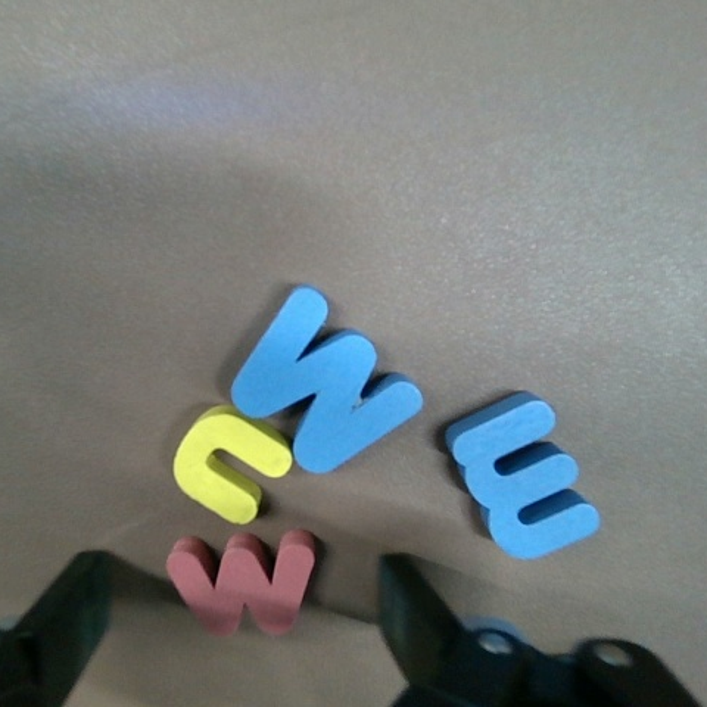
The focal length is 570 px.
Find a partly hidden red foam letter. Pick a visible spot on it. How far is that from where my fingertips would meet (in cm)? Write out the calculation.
Where the fingertips would meet: at (245, 563), depth: about 16.4 cm
Partly hidden red foam letter: at (215, 600), depth: about 14.4 cm
Forward = object depth - fingertip depth = 14.4 - 16.4 = -2.0 cm
Right of the fingertips: about -0.6 cm
Down from the fingertips: about 0.2 cm
Distance = sqrt(forward^2 + right^2 + down^2) = sqrt((-2.0)^2 + (-0.6)^2 + 0.2^2) = 2.1 cm
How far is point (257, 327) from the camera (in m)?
0.135
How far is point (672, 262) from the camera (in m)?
0.127
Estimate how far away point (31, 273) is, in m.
0.135
